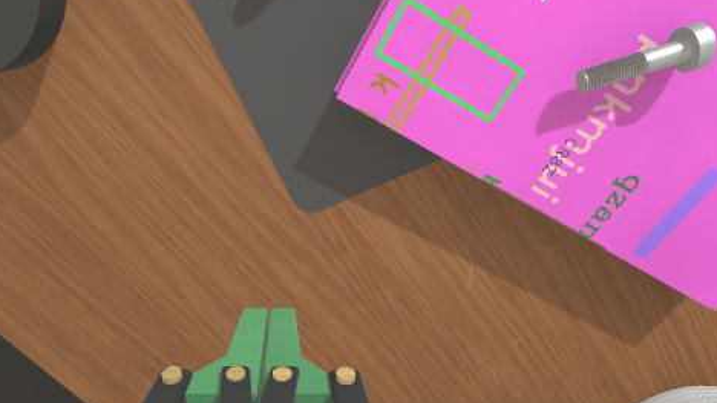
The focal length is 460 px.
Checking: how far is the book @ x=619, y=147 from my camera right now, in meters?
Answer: about 0.193 m
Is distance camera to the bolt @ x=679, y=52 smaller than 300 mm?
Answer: yes
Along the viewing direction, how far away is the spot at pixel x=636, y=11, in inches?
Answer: about 6.9 in
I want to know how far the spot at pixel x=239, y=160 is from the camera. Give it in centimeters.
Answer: about 20.0 cm
